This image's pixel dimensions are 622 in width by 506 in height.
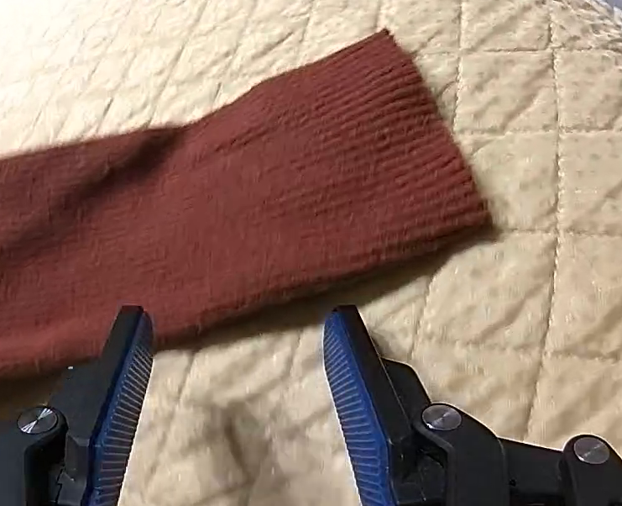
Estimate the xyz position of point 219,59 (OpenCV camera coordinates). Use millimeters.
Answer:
(-35, -75, 189)

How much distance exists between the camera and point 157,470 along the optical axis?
4.94 inches

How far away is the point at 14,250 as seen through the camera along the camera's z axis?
16.4 cm

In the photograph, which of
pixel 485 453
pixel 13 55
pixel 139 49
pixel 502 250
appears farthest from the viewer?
pixel 13 55

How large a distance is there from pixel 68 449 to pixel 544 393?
0.304 ft

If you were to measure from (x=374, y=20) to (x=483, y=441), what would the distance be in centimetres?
14.1

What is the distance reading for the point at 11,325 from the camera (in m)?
0.153

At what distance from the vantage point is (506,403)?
0.339 ft

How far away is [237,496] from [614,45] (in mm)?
159

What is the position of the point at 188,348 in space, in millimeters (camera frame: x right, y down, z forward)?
(-33, 27, 138)

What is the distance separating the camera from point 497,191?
4.87 inches

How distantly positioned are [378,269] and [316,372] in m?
0.029

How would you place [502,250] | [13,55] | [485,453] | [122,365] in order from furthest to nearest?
[13,55] > [502,250] > [122,365] > [485,453]

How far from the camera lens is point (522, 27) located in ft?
0.459

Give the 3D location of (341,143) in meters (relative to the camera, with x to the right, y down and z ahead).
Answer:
(0.009, -0.030, 0.143)

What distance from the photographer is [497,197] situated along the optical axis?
0.404 feet

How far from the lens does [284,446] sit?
0.116m

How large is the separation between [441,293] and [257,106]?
8.6 cm

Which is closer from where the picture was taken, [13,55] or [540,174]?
[540,174]

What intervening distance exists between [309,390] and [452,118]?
81mm

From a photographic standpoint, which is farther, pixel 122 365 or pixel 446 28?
pixel 446 28

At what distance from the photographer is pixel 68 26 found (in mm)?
271
